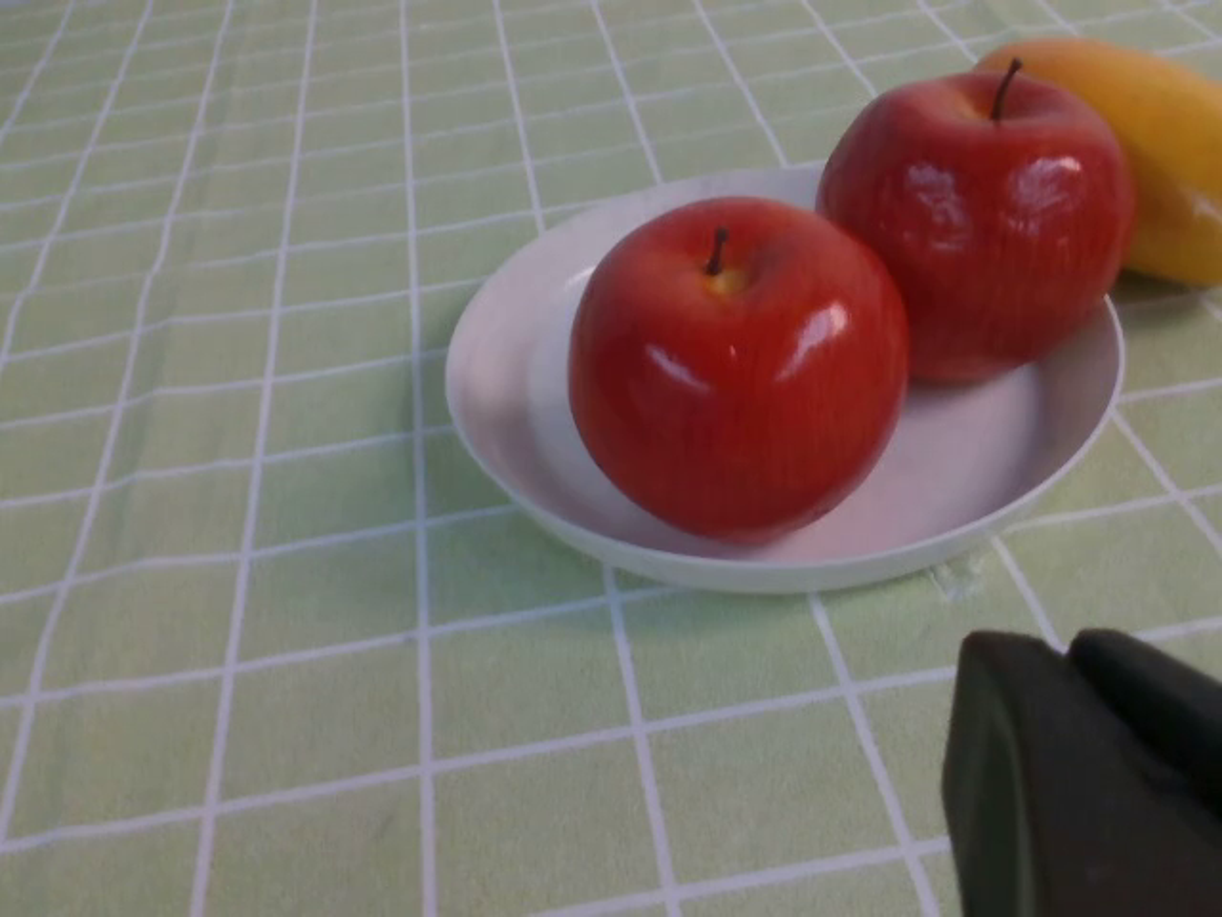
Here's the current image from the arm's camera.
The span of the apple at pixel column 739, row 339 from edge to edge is 0.077 m.
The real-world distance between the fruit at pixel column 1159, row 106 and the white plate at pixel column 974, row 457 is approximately 0.121 m.
